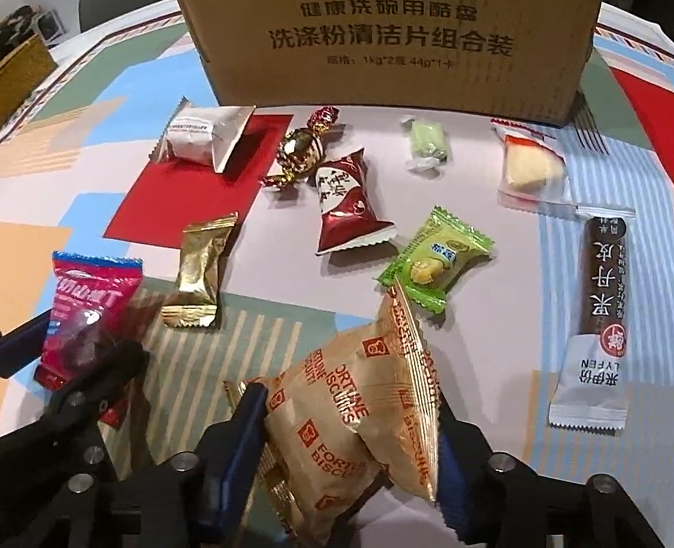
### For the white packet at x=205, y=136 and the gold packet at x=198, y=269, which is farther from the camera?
The white packet.

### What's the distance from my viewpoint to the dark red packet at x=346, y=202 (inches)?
6.0 in.

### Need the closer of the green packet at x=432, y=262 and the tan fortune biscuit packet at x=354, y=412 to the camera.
The tan fortune biscuit packet.

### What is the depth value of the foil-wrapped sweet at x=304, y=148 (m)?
0.177 m.

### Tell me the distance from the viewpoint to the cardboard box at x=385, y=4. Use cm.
14.8 cm.

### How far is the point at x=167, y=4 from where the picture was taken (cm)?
50.0 cm.

